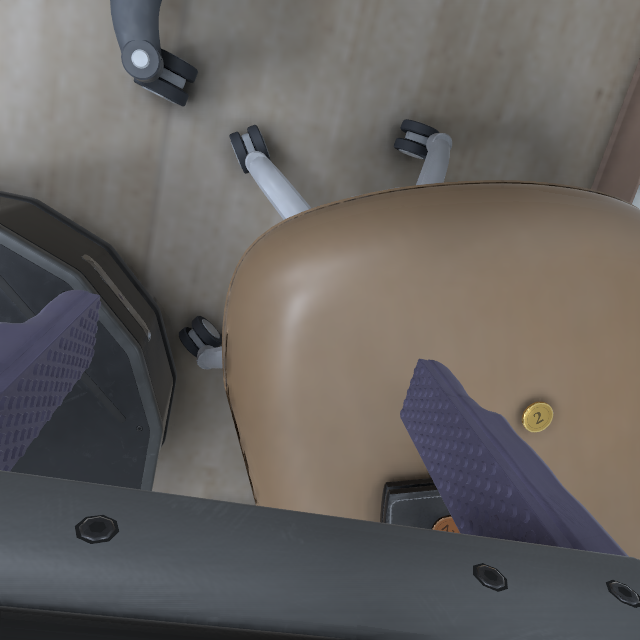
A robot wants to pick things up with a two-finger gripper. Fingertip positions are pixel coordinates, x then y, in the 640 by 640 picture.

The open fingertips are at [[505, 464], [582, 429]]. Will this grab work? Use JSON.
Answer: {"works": false, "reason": "misses"}

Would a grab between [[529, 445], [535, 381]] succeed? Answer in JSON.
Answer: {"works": true}

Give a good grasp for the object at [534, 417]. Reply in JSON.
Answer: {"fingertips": [[511, 434], [557, 392]]}

